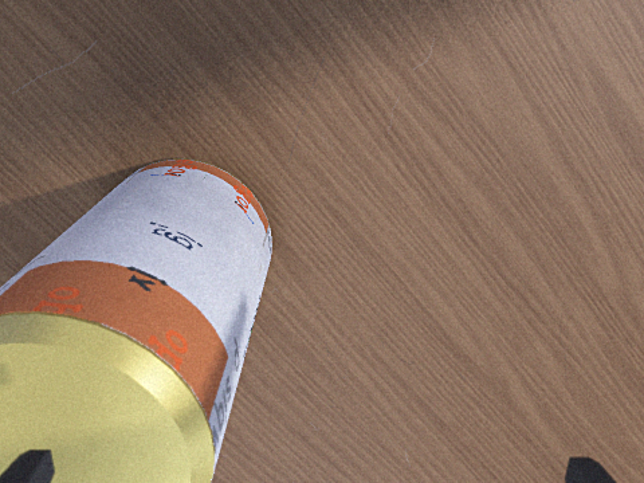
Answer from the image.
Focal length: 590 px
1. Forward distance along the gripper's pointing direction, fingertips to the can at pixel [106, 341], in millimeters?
approximately 33 millimeters
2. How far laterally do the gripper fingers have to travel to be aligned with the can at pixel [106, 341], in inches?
left 1.6 inches
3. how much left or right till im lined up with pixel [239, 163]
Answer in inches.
left 1.2 inches
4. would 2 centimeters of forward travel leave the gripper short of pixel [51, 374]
yes
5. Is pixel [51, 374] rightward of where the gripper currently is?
no
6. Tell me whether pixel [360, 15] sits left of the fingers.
no
